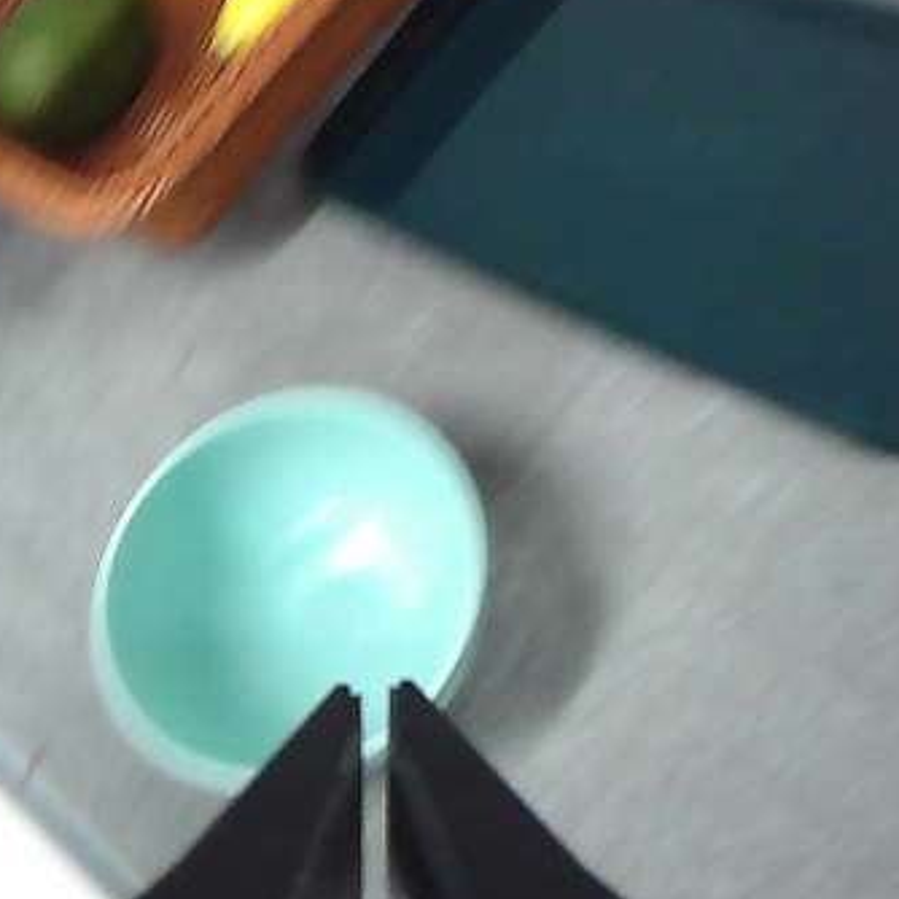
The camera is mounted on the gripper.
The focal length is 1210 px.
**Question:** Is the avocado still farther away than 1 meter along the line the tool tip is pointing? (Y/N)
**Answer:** N.

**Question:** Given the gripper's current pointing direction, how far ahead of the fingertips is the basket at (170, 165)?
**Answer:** 0.336 meters.

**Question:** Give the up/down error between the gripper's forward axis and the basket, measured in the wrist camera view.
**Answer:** Up 0.004 meters.

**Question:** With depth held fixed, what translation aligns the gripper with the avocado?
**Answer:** Left 0.125 meters, then up 0.033 meters.

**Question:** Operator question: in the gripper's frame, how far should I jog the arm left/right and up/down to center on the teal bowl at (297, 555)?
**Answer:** Left 0.025 meters, then down 0.115 meters.

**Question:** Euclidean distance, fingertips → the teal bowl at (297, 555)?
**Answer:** 0.288 meters.

